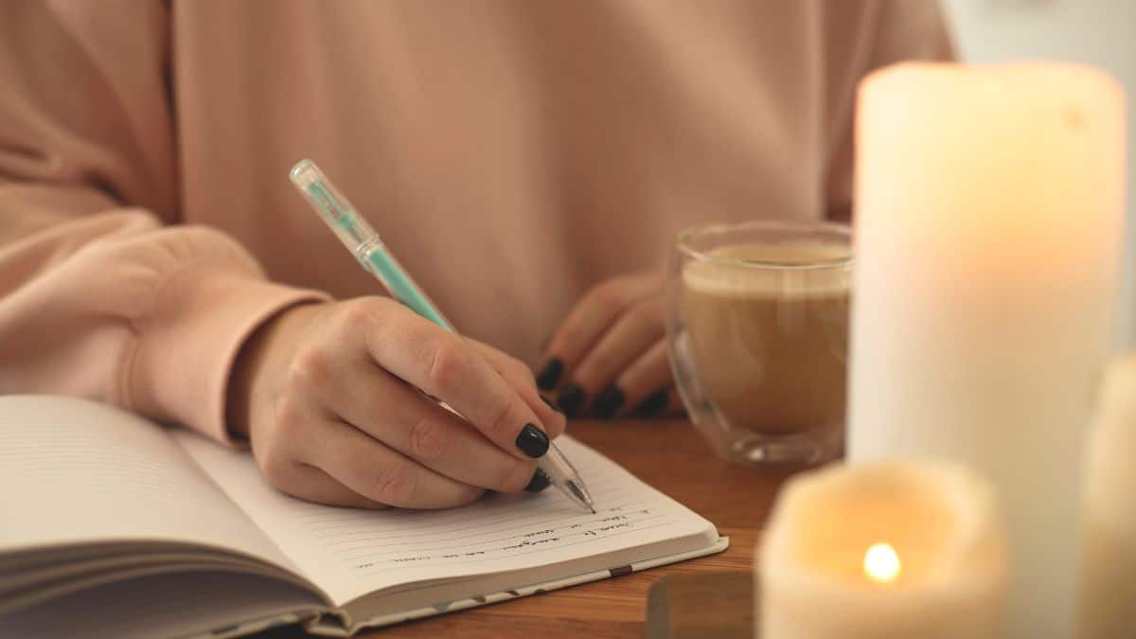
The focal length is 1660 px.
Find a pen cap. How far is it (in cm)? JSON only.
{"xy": [330, 205], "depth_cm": 56.1}
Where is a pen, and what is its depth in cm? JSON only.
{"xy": [405, 292], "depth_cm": 56.3}
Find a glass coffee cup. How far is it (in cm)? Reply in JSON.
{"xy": [762, 337], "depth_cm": 56.2}
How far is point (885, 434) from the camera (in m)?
0.38
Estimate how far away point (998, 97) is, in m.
0.37
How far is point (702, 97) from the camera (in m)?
0.75
